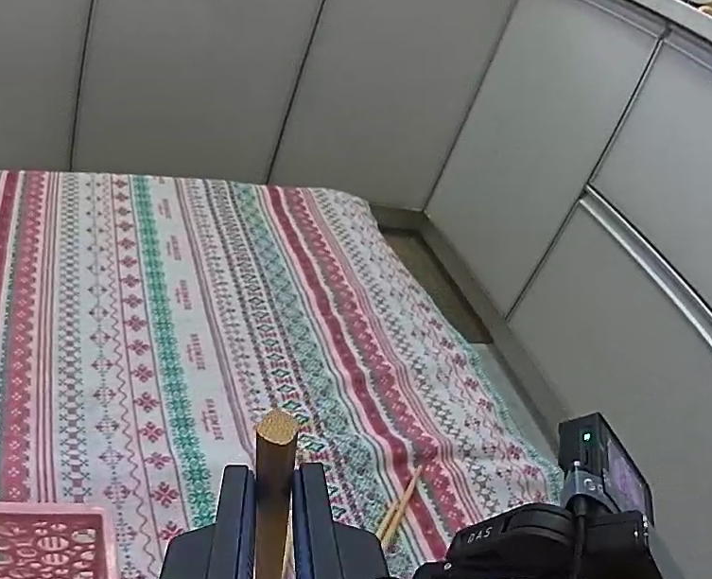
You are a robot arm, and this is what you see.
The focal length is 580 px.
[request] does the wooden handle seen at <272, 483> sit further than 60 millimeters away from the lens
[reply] Yes
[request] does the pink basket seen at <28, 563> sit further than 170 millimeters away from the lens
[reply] Yes
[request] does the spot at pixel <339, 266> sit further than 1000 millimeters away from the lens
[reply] No
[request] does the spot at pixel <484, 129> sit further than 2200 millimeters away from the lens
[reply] No
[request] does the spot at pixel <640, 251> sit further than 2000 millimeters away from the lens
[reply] No
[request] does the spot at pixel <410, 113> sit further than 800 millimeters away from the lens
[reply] Yes
